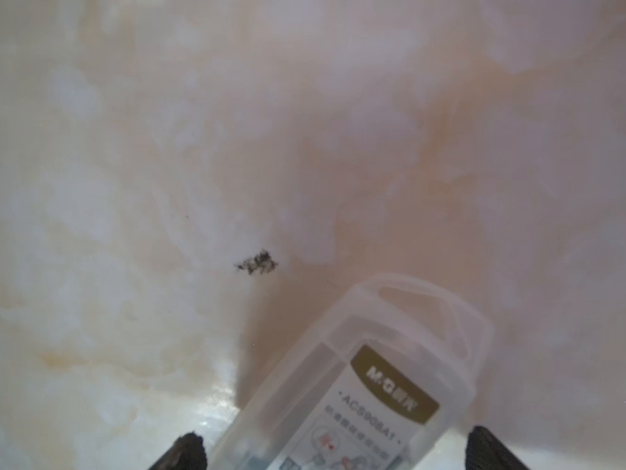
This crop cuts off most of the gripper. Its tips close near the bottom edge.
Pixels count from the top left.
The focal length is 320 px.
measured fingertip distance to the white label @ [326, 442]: 0.008m
